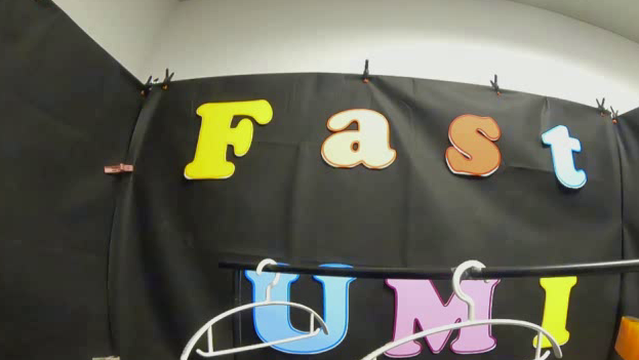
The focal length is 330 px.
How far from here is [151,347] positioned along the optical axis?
83.9 centimetres

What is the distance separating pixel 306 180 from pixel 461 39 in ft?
3.516

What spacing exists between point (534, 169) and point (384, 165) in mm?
506

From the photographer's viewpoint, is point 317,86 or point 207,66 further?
point 207,66

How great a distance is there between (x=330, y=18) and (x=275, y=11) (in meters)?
0.307

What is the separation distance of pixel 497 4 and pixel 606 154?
47.20 inches

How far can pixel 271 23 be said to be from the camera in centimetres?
147.2

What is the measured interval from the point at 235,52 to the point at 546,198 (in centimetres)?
144.3

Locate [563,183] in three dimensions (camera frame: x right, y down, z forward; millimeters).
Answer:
(799, -15, 869)

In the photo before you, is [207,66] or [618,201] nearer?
[618,201]

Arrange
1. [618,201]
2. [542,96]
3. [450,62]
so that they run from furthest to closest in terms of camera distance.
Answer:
1. [450,62]
2. [542,96]
3. [618,201]

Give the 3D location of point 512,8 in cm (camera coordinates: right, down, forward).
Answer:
(103.8, -118.2, 141.3)

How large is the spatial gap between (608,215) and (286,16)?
171.9 cm

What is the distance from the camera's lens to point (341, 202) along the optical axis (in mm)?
951

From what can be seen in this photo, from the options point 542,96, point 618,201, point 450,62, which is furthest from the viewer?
point 450,62

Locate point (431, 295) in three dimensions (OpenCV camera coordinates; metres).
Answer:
(0.302, 0.357, 0.806)

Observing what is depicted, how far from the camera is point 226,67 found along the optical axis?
1.375 m

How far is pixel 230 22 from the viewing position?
1520 millimetres

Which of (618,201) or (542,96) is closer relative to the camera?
(618,201)

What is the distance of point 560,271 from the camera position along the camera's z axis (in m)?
0.306

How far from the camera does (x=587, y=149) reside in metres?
0.900

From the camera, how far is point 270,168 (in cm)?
101.1

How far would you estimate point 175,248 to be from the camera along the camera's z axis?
3.115 ft
